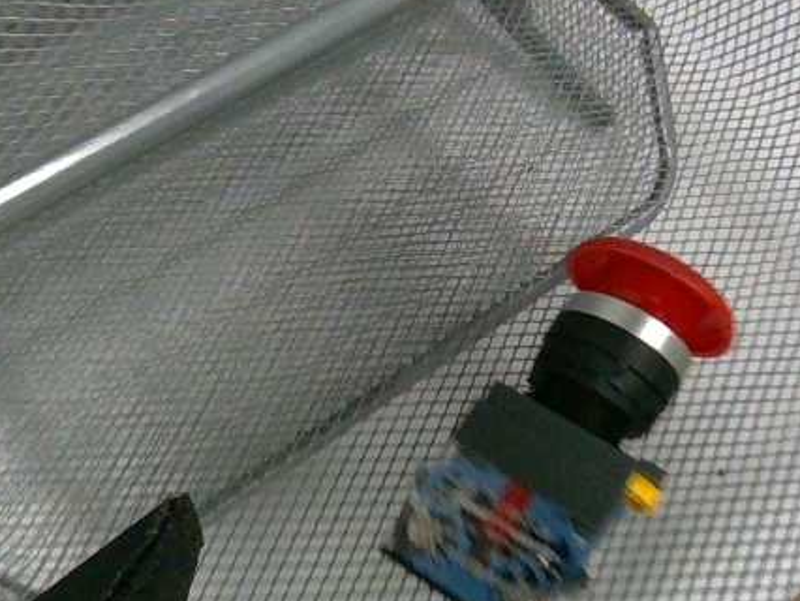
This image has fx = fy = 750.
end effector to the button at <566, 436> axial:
3 cm
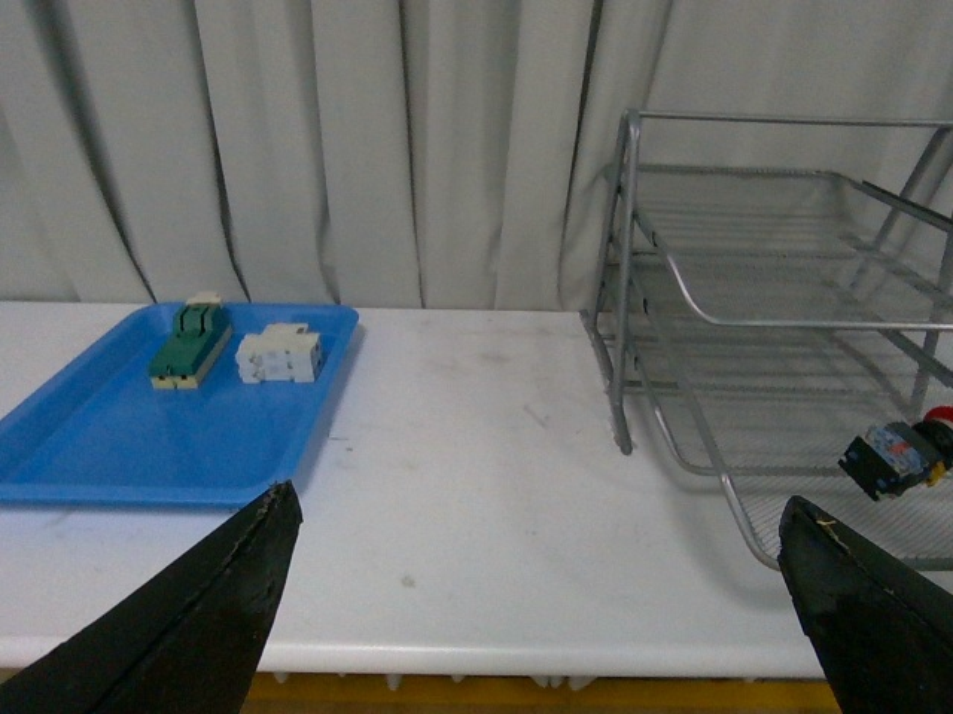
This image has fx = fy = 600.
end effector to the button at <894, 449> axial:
18 cm
